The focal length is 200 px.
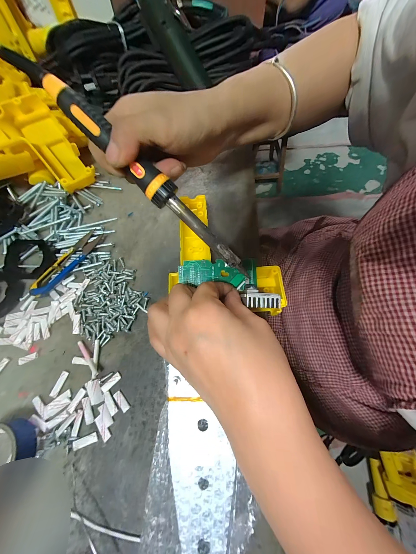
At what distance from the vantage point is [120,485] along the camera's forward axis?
0.165m

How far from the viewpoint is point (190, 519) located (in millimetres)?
142

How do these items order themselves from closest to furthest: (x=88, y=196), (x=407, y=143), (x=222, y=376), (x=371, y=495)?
(x=222, y=376)
(x=407, y=143)
(x=88, y=196)
(x=371, y=495)

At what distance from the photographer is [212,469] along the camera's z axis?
0.150 metres

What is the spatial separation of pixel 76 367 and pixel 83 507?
4.25 inches

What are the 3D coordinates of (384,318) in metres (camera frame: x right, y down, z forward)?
(0.153, 0.036, 0.172)

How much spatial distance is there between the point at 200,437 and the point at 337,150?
191.3cm

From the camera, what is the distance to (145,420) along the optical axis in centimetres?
18.3

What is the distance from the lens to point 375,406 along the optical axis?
26.4cm

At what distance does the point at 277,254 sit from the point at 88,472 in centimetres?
40.4

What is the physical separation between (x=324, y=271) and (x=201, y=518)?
0.316m

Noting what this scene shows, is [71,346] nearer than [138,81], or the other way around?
[71,346]

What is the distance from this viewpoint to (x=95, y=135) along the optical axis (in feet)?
0.495

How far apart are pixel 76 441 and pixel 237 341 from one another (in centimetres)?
18.1

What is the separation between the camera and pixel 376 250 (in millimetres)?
185

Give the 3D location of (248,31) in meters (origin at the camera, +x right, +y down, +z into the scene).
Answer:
(0.070, -0.419, 0.339)

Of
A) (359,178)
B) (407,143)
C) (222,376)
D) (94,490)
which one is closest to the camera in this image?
(222,376)

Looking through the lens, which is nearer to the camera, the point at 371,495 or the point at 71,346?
the point at 71,346

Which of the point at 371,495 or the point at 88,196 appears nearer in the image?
the point at 88,196

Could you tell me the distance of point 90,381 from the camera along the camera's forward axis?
0.194m

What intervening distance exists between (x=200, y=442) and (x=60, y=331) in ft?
0.592

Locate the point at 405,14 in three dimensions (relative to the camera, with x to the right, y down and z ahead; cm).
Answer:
(17.1, -22.7, 17.2)

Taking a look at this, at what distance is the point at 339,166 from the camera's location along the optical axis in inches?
56.33
